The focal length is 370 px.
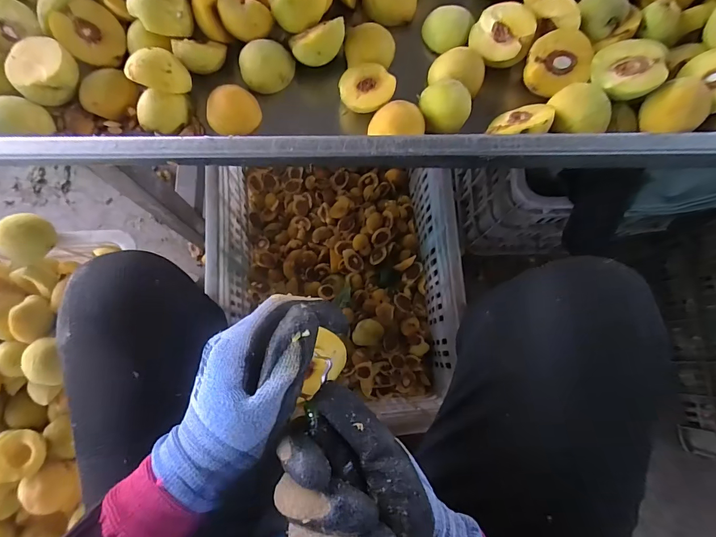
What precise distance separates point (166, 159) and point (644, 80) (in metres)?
0.45

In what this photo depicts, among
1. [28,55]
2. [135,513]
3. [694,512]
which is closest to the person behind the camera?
[135,513]

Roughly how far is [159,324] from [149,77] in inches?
9.65

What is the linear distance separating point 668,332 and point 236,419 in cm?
87.0

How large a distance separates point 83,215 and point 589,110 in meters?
0.91

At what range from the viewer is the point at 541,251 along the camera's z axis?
770 mm

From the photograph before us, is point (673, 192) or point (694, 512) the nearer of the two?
point (673, 192)

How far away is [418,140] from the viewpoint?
35.6 centimetres

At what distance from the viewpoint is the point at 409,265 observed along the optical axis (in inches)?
25.39

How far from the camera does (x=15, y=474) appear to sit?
0.46 metres

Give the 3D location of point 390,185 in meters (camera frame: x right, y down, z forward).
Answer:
(0.062, -0.157, 0.722)

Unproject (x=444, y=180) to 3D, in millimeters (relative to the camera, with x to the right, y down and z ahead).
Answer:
(123, -124, 543)

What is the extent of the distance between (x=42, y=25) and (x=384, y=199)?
51.7 centimetres

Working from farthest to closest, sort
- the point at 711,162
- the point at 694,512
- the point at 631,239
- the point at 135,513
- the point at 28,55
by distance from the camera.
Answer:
the point at 694,512 > the point at 631,239 > the point at 711,162 > the point at 28,55 > the point at 135,513

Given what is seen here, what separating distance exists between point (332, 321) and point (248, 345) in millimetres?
59

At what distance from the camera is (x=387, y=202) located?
0.70 metres

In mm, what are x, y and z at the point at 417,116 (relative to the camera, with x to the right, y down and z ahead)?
(59, -153, 387)

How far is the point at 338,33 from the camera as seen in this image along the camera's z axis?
1.326 ft

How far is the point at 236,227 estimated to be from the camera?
1.991 feet

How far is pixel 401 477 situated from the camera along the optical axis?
21.3 centimetres

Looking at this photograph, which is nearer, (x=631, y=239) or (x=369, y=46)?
(x=369, y=46)

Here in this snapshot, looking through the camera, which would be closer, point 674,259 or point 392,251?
point 392,251

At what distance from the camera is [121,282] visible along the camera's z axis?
12.17 inches
